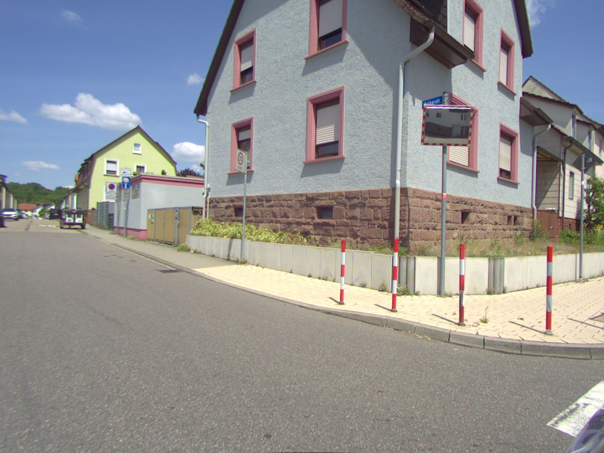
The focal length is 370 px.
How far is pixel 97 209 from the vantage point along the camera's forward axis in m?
34.8

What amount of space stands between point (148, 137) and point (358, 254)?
41.4m

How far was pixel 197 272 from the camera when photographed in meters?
9.36

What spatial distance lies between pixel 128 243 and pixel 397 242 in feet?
44.9

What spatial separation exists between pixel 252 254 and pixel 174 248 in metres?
4.90

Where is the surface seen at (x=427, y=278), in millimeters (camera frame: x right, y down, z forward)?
(2342, 933, 6964)

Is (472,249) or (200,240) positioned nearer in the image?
(472,249)

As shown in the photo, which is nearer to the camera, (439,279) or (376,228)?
(439,279)

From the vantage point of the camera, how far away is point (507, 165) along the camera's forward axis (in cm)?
1257

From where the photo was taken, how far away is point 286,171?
11.0 metres

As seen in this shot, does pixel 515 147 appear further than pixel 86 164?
No

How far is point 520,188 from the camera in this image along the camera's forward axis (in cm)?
1290

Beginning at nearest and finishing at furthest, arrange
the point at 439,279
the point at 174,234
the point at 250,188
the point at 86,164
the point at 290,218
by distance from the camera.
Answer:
the point at 439,279 → the point at 290,218 → the point at 250,188 → the point at 174,234 → the point at 86,164

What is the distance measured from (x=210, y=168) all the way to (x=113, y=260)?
490 cm

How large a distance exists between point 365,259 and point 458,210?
355 cm

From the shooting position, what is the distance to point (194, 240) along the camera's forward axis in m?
13.5

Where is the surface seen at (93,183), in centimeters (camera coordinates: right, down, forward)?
(-2210, -439, 4019)

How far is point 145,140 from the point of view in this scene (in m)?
43.1

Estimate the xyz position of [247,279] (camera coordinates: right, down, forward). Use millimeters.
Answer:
(-1201, 1151, 8407)

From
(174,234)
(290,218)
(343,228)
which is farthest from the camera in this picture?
(174,234)

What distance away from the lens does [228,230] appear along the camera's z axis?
12609 mm

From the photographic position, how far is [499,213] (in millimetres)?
11474

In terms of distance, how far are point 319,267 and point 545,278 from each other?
507 cm
